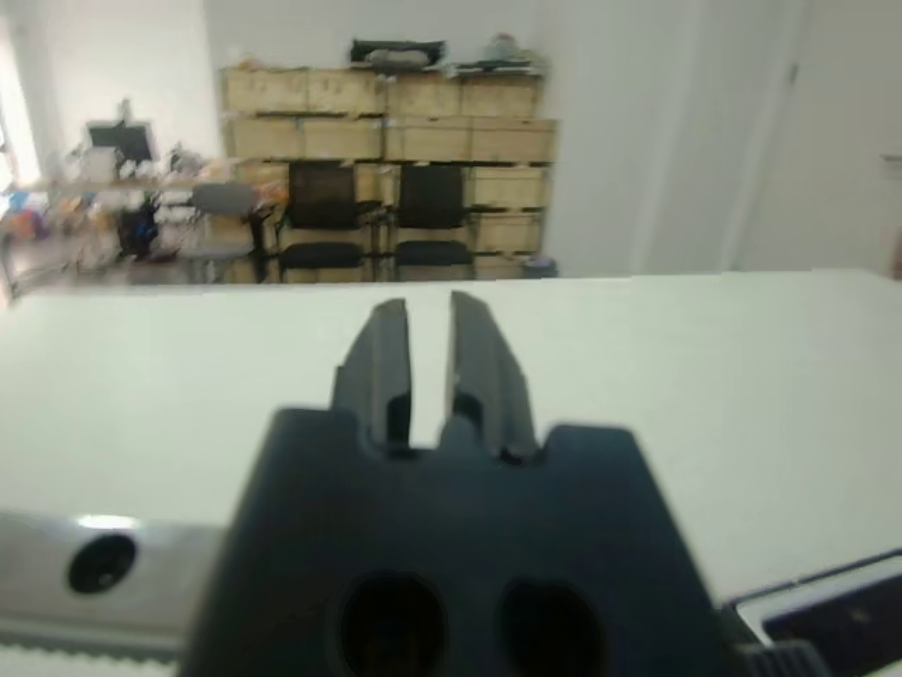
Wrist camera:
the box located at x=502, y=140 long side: 0.48 m
